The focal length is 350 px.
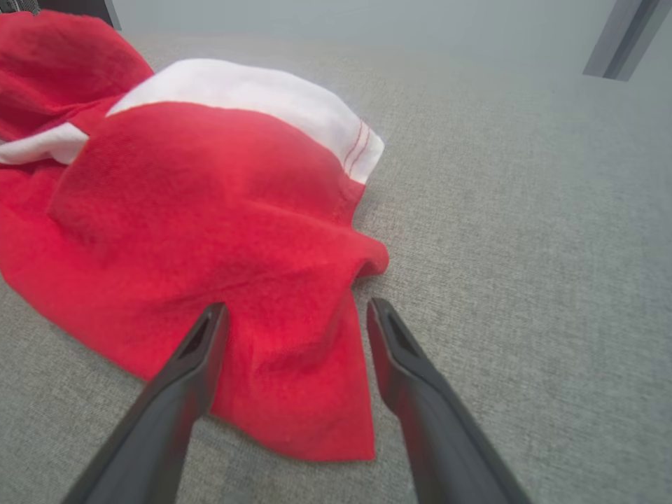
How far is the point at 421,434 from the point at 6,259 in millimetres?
159

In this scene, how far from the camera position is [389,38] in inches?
25.15

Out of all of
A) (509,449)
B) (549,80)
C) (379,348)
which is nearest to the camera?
(379,348)

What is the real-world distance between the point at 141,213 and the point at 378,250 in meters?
0.082

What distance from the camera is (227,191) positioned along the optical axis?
10.0 cm

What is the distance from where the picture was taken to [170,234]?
0.106 metres

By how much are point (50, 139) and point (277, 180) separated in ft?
0.331

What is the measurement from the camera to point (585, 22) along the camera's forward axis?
0.552 meters

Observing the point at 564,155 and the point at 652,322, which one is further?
the point at 564,155

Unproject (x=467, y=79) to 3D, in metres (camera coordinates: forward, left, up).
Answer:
(0.293, -0.101, 0.134)

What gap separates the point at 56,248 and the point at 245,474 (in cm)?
11.1

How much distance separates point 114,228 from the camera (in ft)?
0.368

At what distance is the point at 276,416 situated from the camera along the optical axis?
97 millimetres

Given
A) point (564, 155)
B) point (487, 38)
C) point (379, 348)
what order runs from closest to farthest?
point (379, 348) < point (564, 155) < point (487, 38)

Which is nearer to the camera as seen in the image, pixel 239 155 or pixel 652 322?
pixel 239 155

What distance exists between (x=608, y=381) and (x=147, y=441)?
144 mm

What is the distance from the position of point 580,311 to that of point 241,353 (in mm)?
129

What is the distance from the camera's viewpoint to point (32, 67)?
129mm

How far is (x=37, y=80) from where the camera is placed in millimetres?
131

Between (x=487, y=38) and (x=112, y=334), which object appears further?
(x=487, y=38)

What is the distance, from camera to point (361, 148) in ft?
0.507

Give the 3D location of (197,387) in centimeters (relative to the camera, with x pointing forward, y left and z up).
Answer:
(7.4, 3.1, -3.1)

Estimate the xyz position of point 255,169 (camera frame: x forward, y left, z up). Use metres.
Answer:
(0.105, 0.024, 0.025)
